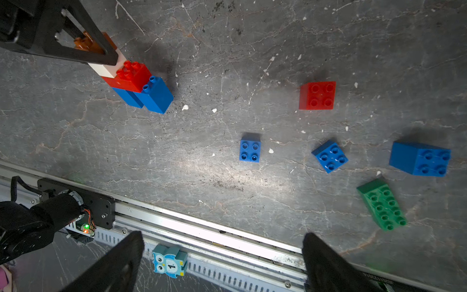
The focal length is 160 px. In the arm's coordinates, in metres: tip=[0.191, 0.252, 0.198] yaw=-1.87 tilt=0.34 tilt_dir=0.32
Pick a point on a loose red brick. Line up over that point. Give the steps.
Loose red brick: pixel (317, 95)
Going straight down, the gripper lands at: (247, 160)
Offset right in the picture: about 0.087 m
Offset up in the picture: about 0.089 m
Picture right, in the arm's axes = (cos(yaw), sin(yaw)) = (cos(-1.87), sin(-1.87)) = (-0.295, -0.956)
Picture up, in the arm's axes = (-sin(yaw), cos(yaw)) = (0.956, -0.295)
Move = offset right * picture right + offset up * picture up = 0.087 * (-0.295, -0.956) + 0.089 * (0.956, -0.295) = (0.059, -0.109) m
New position = tip + move = (0.191, 0.252) + (0.059, -0.109) = (0.250, 0.143) m
Distance to move = sqrt(0.059^2 + (-0.109)^2) = 0.124 m
Lined up to begin with (within 0.02 m)? 0.124 >= 0.02, so no
